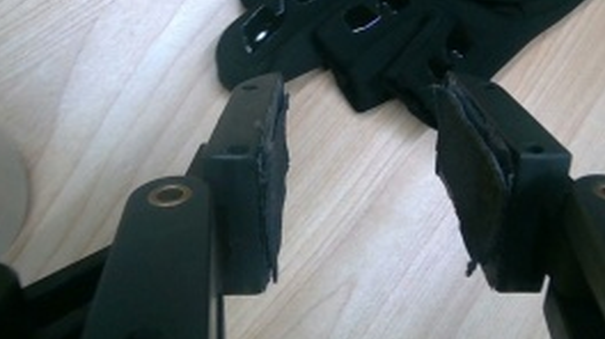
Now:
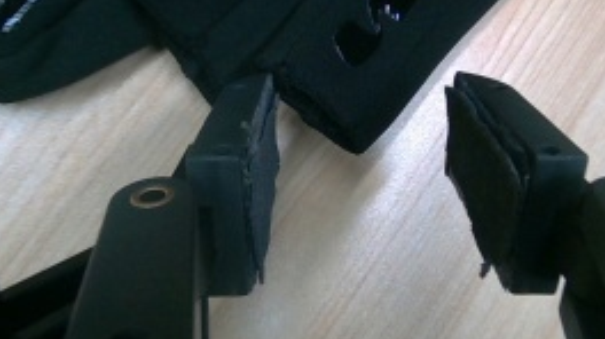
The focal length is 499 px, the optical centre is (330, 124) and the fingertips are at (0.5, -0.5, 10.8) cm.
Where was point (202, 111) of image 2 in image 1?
[345, 108]
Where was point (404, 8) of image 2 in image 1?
[465, 51]
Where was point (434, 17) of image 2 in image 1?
[482, 57]
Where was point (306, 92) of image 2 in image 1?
[412, 94]
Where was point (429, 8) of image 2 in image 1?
[479, 52]
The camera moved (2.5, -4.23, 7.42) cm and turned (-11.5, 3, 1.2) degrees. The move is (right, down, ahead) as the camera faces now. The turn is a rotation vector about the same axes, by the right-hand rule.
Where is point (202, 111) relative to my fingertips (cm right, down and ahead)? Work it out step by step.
Match in image 1: (345, 108)
Lens distortion: small
Corrected for the turn = (345, 108) rotated by (11.5, -3, -1.2) degrees = (317, 6)
Shift in x = 317 - 202 = 115 px
Pixels from centre = 317 - 330 = -13 px
Depth = (focal length × move right - pixels from centre × move ahead) / shift = (499 × 2.5 - (-13) × 7.42) / 115 = (1247.5 - (-96.46)) / 115 = 1343.96 / 115 = 11.7 cm
Right of the camera = (x - centre x) × depth / focal length = (202 - 330) × 11.7 / 499 = -3.0 cm
Down from the camera = (y - centre y) × depth / focal length = (111 - 124) × 11.7 / 499 = -0.3 cm
Offset = (right, down, depth) - fingertips = (-3.0, -0.3, 11.7) - (0.5, -0.5, 10.8) = (-3.5, 0.2, 0.9) cm
Between the fingers? maybe
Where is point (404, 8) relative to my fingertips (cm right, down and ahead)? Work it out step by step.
Match in image 1: (465, 51)
Lens distortion: small
Corrected for the turn = (465, 51) rotated by (11.5, -3, -1.2) degrees = (441, -57)
Shift in y = -57 - 8 = -65 px
Pixels from centre = -57 - 124 = -181 px
Depth = (focal length × move down - pixels from centre × move ahead) / shift = (499 × (-4.23) - (-181) × 7.42) / (-65) = (-2110.77 - (-1343.02)) / (-65) = -767.75 / (-65) = 11.8 cm
Right of the camera = (x - centre x) × depth / focal length = (404 - 330) × 11.8 / 499 = 1.7 cm
Down from the camera = (y - centre y) × depth / focal length = (8 - 124) × 11.8 / 499 = -2.7 cm
Offset = (right, down, depth) - fingertips = (1.7, -2.7, 11.8) - (0.5, -0.5, 10.8) = (1.2, -2.2, 1.0) cm
Between the fingers? no
